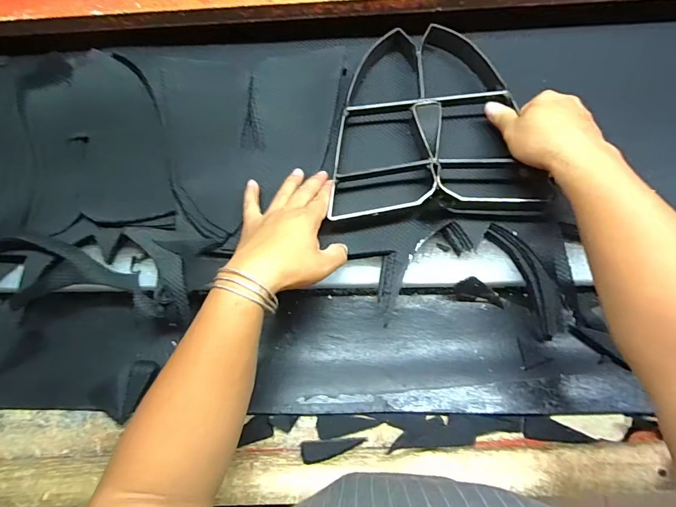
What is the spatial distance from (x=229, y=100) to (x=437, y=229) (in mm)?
301

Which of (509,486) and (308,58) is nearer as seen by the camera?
(509,486)

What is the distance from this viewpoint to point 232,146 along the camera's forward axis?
0.477 metres

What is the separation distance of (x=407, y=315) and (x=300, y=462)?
0.662 ft

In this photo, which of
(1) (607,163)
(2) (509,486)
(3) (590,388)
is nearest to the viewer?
(1) (607,163)

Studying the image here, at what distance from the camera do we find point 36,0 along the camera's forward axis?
0.446 m

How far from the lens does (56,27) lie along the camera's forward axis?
1.561ft

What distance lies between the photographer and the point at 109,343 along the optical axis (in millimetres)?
449

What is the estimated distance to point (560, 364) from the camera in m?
0.450

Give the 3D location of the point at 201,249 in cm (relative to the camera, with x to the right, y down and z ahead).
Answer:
(-15.3, -0.5, 43.1)

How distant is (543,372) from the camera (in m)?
0.451

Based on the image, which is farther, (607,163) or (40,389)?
(40,389)

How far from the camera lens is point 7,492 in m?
0.375

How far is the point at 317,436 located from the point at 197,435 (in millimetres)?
160

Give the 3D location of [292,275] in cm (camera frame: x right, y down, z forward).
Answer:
(-4.3, 2.0, 36.4)

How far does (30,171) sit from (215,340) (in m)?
0.348

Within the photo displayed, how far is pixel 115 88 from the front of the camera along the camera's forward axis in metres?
0.486

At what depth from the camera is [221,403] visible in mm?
326

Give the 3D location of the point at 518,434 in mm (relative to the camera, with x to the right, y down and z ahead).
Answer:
(193, 195, 430)

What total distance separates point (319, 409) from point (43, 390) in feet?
1.064

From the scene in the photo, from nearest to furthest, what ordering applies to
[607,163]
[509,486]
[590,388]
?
[607,163] < [509,486] < [590,388]

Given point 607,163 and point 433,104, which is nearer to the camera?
point 607,163

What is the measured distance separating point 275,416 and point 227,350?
14.6cm
